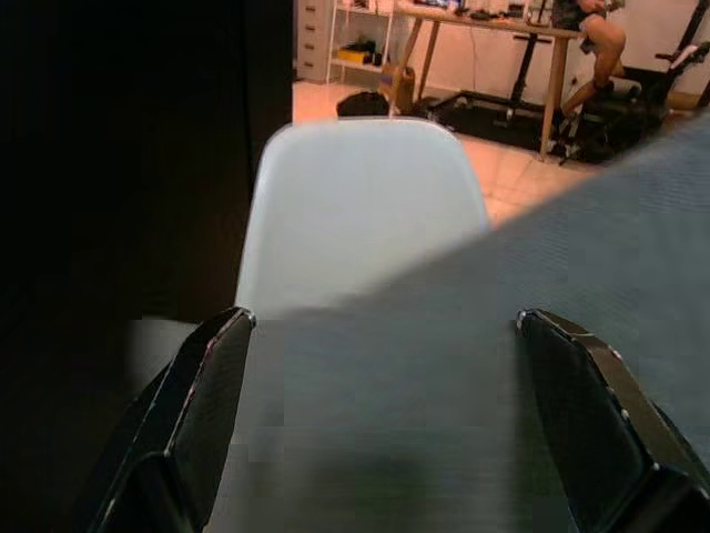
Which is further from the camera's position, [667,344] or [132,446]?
[667,344]

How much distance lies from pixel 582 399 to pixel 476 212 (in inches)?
19.11

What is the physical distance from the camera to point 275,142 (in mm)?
474

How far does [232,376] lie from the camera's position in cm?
9.5

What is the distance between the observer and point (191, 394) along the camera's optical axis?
0.249 ft

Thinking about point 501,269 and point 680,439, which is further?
point 501,269

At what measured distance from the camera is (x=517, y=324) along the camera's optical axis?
0.12 meters

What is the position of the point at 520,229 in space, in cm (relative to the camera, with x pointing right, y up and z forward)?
(4.4, 1.0, 12.2)

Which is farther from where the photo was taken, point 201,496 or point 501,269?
point 501,269

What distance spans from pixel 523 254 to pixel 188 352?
85mm

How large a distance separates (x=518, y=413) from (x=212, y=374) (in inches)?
2.83

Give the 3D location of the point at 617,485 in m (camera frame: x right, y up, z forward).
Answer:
(0.041, -0.035, 0.072)

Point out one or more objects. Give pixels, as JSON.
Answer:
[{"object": "pillow", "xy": [466, 365]}]

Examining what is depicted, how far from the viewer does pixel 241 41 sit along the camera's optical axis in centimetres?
80.6

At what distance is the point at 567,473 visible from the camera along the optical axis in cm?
8.7

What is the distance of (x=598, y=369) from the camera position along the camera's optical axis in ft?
0.26

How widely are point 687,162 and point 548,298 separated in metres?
0.04

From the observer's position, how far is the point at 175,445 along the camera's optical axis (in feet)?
0.23
